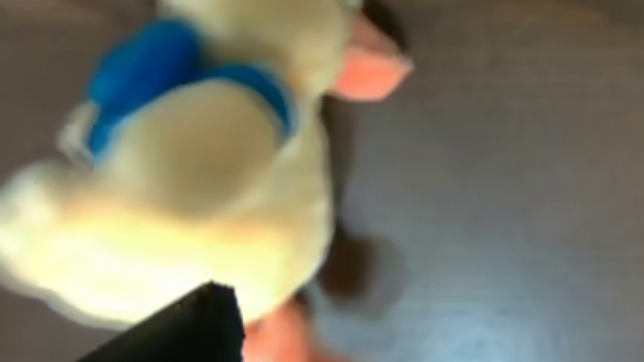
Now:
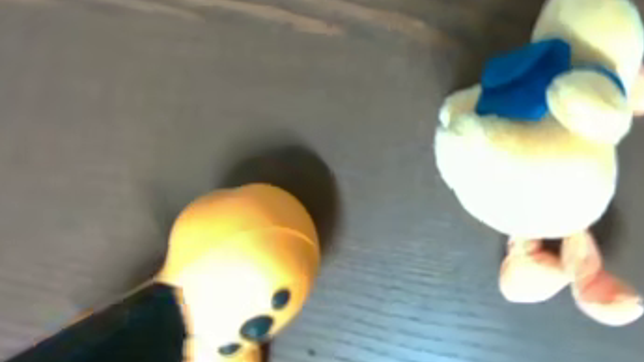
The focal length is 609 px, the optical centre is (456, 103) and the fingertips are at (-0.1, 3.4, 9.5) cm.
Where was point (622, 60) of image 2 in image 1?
[300, 41]
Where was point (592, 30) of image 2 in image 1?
out of view
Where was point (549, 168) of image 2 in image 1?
[170, 254]
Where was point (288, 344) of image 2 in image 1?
out of view
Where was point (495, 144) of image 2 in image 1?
[73, 226]
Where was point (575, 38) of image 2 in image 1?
[208, 15]
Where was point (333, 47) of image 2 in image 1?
out of view
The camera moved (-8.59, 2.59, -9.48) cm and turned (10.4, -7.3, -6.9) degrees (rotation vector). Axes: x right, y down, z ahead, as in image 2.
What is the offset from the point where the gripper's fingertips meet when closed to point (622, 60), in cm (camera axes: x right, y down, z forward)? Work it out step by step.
Same point in image 1: (300, 41)
Lens distortion: small
Without the rotation = (300, 41) rotated by (-10.4, 7.3, 6.9) degrees = (383, 139)
Shift in x = 383 - 622 = -239 px
Pixels from centre = 383 - 456 = -73 px
Depth = (focal length · move right - pixels from centre · move ahead) / shift = (609 · (-8.59) - (-73) · (-9.48)) / (-239) = (-5231.31 - 692.04) / (-239) = -5923.35 / (-239) = 24.8 cm
Right of the camera = (x - centre x) · depth / focal length = (622 - 456) · 24.8 / 609 = 6.8 cm
Down from the camera = (y - centre y) · depth / focal length = (60 - 103) · 24.8 / 609 = -1.8 cm
Offset = (right, down, depth) - fingertips = (6.8, -1.8, 24.8) - (-0.1, 3.4, 9.5) = (6.9, -5.2, 15.3) cm
Between the fingers? no
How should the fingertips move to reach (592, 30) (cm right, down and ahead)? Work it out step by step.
Same point in image 1: out of view, so can't triangulate
Estimated depth ≈ 24.2 cm
Right of the camera = (x - centre x) · depth / focal length = (592 - 456) · 24.2 / 609 = 5.4 cm
Down from the camera = (y - centre y) · depth / focal length = (30 - 103) · 24.2 / 609 = -2.9 cm
Offset = (right, down, depth) - fingertips = (5.4, -2.9, 24.2) - (-0.1, 3.4, 9.5) = (5.5, -6.3, 14.7) cm
Between the fingers? no
